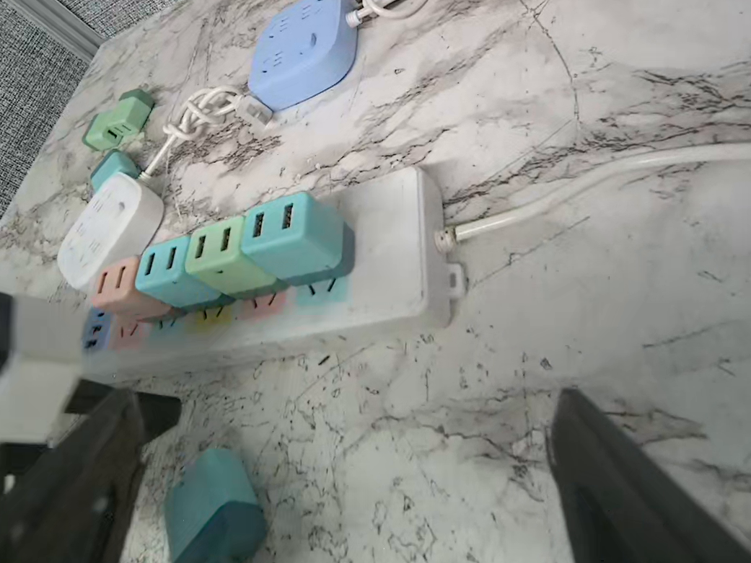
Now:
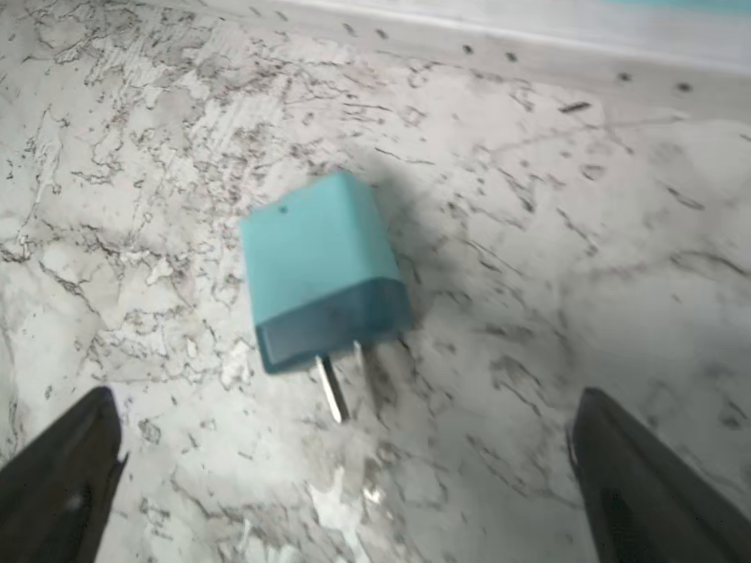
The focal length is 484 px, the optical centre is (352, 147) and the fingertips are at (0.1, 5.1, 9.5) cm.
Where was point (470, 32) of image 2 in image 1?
[256, 344]
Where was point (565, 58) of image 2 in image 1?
[296, 342]
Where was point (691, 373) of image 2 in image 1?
[388, 488]
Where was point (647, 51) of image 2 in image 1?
[316, 329]
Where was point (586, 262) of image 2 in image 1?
[340, 446]
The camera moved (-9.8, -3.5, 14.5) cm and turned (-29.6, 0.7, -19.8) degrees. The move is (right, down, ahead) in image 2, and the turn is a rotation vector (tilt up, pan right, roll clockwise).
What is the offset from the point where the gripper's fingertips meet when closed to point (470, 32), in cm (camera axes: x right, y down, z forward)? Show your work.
In image 1: (256, 344)
Lens distortion: small
Without the rotation = (256, 344) rotated by (29.6, -0.7, 19.8) degrees = (239, 46)
Shift in x = 239 - 470 = -231 px
Pixels from centre = 239 - 352 = -113 px
Depth = (focal length * move right - pixels from centre * move ahead) / shift = (484 * (-9.8) - (-113) * 14.5) / (-231) = (-4743.2 - (-1638.5)) / (-231) = -3104.7 / (-231) = 13.4 cm
Right of the camera ~ 3.3 cm
Down from the camera ~ -3.0 cm
Offset = (right, down, depth) - fingertips = (3.3, -3.0, 13.4) - (0.1, 5.1, 9.5) = (3.2, -8.1, 3.9) cm
Between the fingers? no
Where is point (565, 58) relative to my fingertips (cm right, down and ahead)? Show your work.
In image 1: (296, 342)
Lens distortion: small
Without the rotation = (296, 342) rotated by (29.6, -0.7, 19.8) degrees = (276, 57)
Shift in x = 276 - 565 = -289 px
Pixels from centre = 276 - 352 = -76 px
Depth = (focal length * move right - pixels from centre * move ahead) / shift = (484 * (-9.8) - (-76) * 14.5) / (-289) = (-4743.2 - (-1102)) / (-289) = -3641.2 / (-289) = 12.6 cm
Right of the camera ~ 5.6 cm
Down from the camera ~ -2.1 cm
Offset = (right, down, depth) - fingertips = (5.6, -2.1, 12.6) - (0.1, 5.1, 9.5) = (5.5, -7.2, 3.1) cm
Between the fingers? no
